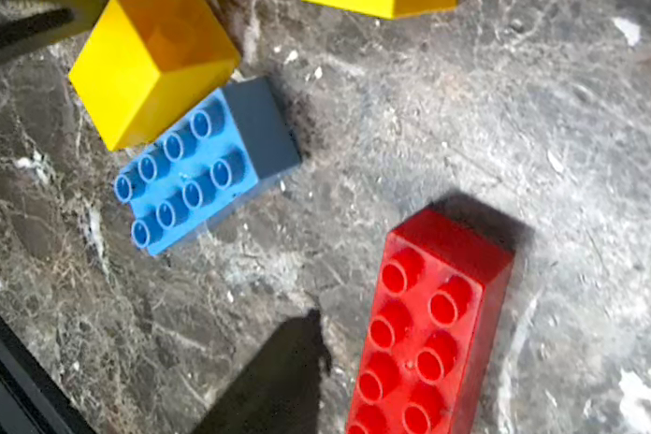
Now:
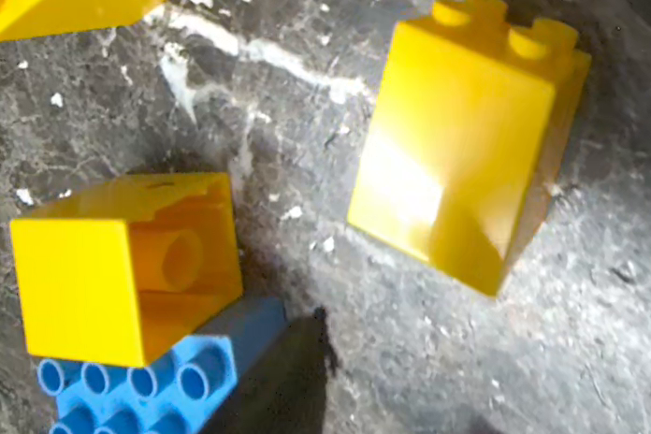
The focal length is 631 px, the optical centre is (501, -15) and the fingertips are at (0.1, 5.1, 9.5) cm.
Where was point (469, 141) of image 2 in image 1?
out of view
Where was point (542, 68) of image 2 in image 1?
out of view
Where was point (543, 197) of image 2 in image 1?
out of view
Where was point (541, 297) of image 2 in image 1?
[464, 64]
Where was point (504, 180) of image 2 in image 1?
out of view
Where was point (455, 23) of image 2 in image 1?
out of view
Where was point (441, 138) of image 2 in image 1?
out of view
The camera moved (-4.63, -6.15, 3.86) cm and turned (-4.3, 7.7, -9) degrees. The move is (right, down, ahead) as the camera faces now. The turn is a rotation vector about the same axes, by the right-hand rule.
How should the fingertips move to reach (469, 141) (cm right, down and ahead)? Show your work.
Match in image 1: out of view, so can't triangulate
Estimated depth ≈ 11.1 cm
Right of the camera = (x − centre x) × depth / focal length = (469 − 501) × 11.1 / 631 = -0.6 cm
Down from the camera = (y − centre y) × depth / focal length = (141 − (-15)) × 11.1 / 631 = 2.7 cm
Offset = (right, down, depth) − fingertips = (-0.6, 2.7, 11.1) − (0.1, 5.1, 9.5) = (-0.7, -2.4, 1.6) cm
Is that point where the fingertips would close? no
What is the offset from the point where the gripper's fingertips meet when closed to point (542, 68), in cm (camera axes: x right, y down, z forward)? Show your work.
Match in image 1: out of view, so can't triangulate
Estimated depth ≈ 10.9 cm
Right of the camera = (x − centre x) × depth / focal length = (542 − 501) × 10.9 / 631 = 0.7 cm
Down from the camera = (y − centre y) × depth / focal length = (68 − (-15)) × 10.9 / 631 = 1.4 cm
Offset = (right, down, depth) − fingertips = (0.7, 1.4, 10.9) − (0.1, 5.1, 9.5) = (0.6, -3.7, 1.4) cm
Is that point where the fingertips would close? no
